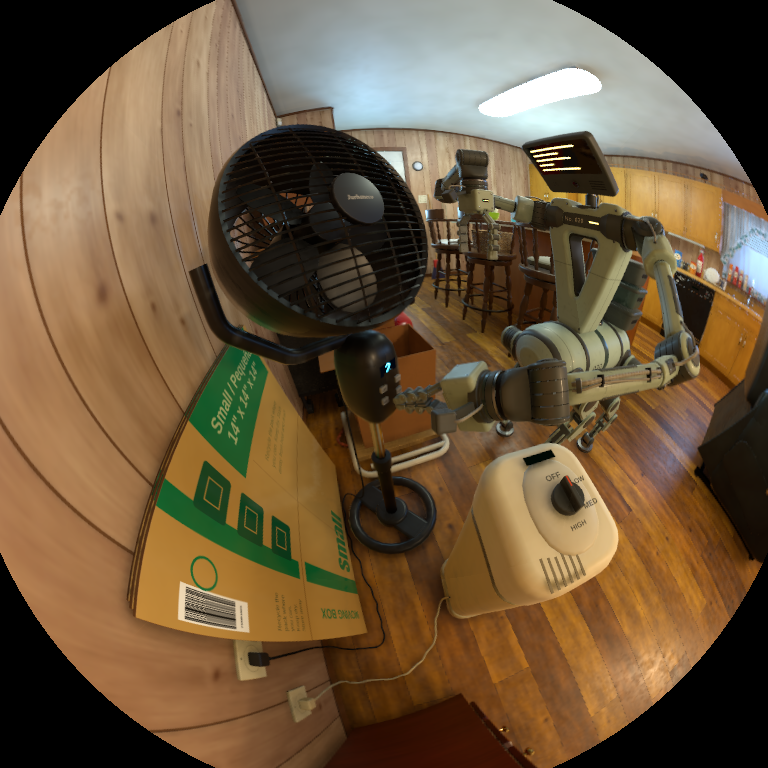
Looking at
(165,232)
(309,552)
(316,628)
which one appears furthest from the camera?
(309,552)

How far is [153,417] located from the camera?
0.25m

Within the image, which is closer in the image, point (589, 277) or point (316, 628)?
point (316, 628)

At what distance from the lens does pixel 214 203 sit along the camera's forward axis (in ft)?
0.56

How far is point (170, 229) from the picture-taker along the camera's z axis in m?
0.30

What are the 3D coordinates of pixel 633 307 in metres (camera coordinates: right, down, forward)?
(0.892, -0.274, 0.557)

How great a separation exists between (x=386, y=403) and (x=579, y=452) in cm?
108.2

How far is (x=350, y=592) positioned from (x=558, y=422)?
0.76 metres

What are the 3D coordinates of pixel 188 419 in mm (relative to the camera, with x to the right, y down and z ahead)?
(-312, 57, 317)

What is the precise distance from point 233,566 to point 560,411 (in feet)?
1.58

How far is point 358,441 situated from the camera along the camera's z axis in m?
1.15

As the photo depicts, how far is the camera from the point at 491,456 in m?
1.02

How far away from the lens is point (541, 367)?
22.9cm

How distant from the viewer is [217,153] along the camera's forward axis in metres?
0.43

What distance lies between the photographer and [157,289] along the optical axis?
11.02 inches

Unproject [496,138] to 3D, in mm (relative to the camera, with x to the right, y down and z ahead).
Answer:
(1780, -3883, 2345)

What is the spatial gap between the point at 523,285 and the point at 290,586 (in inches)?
102.47

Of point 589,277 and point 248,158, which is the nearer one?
point 248,158

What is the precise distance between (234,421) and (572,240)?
1.05 metres

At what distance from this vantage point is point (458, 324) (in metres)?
2.14

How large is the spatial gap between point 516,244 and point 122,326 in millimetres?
2640

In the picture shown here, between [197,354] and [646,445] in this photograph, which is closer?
[197,354]

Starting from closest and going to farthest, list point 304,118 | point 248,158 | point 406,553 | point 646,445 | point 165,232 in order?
point 248,158, point 165,232, point 406,553, point 646,445, point 304,118
